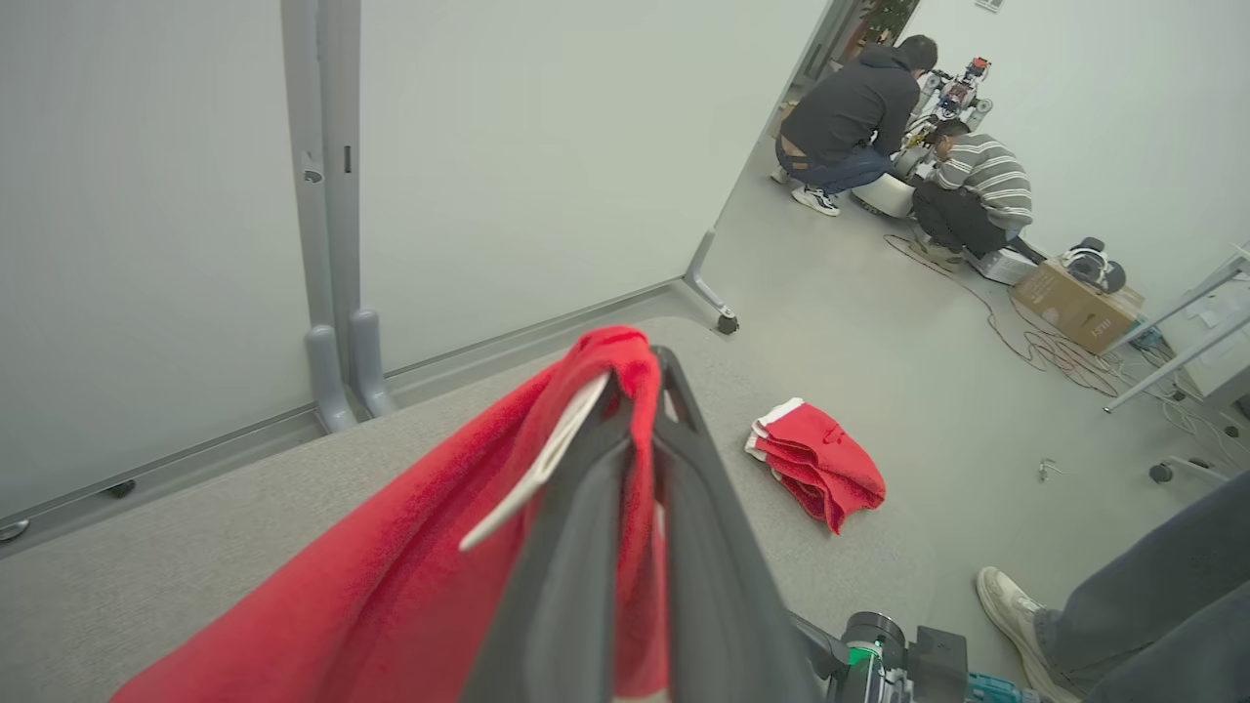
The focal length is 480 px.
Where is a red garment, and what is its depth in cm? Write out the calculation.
Pixel: (822, 465)
Opposite edges: (779, 418), (860, 509)
Size in pixels = √((860 − 779)² + (509 − 418)²) = 122 px
Real size ≈ 14.1 cm
Depth = focal length × real size / size in pixels = 480 × 14.1 / 122 = 55.5 cm
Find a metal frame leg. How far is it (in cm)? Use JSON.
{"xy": [714, 299], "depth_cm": 146.1}
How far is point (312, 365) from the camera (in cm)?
70.5
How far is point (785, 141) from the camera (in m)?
2.41
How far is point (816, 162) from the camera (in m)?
2.37
